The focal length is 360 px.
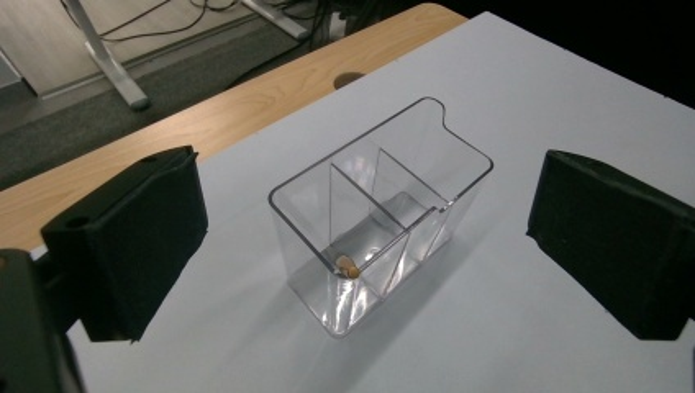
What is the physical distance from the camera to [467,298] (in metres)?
0.26

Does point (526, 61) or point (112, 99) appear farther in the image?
point (112, 99)

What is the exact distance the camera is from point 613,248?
0.228ft

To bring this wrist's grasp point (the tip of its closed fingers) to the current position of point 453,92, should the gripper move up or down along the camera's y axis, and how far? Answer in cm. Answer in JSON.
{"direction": "up", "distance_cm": 11.2}

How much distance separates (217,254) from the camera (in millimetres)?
267

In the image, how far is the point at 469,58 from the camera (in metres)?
0.44

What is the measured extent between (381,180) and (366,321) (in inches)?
3.80

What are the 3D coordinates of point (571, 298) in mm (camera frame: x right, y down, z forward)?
(164, 75, 259)

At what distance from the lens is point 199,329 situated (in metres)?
0.23

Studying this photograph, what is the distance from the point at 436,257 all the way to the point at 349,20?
163.3cm

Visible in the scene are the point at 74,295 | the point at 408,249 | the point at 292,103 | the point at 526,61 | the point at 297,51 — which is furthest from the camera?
the point at 297,51

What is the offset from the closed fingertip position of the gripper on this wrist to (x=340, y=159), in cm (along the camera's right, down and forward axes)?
(-0.9, -1.6, 9.3)

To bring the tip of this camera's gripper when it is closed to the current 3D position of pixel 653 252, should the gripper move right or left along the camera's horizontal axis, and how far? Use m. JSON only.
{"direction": "right", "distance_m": 0.049}

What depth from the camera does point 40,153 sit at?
3.726 ft

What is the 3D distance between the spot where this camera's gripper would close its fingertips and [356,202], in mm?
103

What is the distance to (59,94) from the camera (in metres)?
1.30

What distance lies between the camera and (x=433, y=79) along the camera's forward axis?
40.9cm

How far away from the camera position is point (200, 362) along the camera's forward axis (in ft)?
0.73

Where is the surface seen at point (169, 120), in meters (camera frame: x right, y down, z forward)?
(-0.190, -0.082, 0.379)

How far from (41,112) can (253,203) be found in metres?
1.41

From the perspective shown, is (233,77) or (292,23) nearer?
(233,77)

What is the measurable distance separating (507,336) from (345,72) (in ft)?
1.11

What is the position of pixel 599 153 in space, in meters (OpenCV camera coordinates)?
(0.249, -0.043, 0.350)

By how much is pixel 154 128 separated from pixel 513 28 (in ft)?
1.54

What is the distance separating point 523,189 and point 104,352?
0.34m

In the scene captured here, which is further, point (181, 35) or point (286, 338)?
point (181, 35)

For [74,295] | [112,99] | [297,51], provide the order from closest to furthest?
[74,295] < [112,99] < [297,51]
